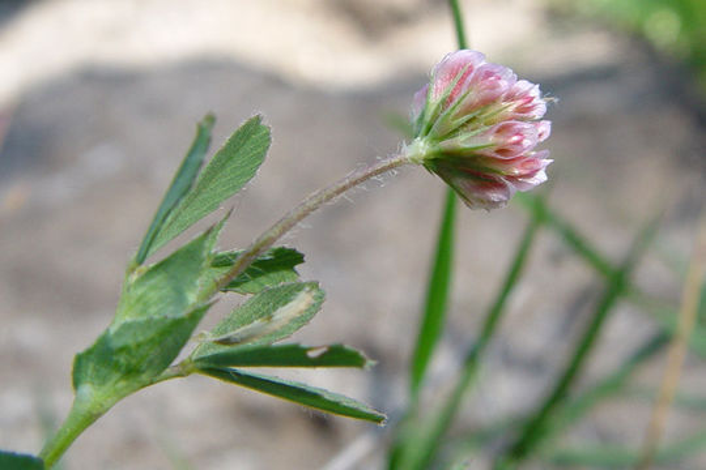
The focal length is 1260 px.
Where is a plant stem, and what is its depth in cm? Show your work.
Position in the image: (306, 212)
Opposite edges: (209, 293), (403, 154)
Size in pixels = sqrt((403 - 209)^2 + (293 - 154)^2) = 239 px
Real size: about 1.4 cm
Distance from the camera = focal length * real size / size in pixels = 1260 * 1.4 / 239 = 7.4 cm
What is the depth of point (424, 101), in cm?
8.3
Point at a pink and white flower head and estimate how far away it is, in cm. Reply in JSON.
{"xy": [480, 129], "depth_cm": 7.9}
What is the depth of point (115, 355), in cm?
7.4
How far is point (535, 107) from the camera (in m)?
0.080
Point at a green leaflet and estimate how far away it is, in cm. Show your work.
Position in the image: (298, 393)
Opposite edges: (200, 370), (385, 417)
Size in pixels = sqrt((385 - 200)^2 + (417 - 370)^2) = 191 px
Real size: about 1.2 cm
Distance from the camera = focal length * real size / size in pixels = 1260 * 1.2 / 191 = 7.9 cm
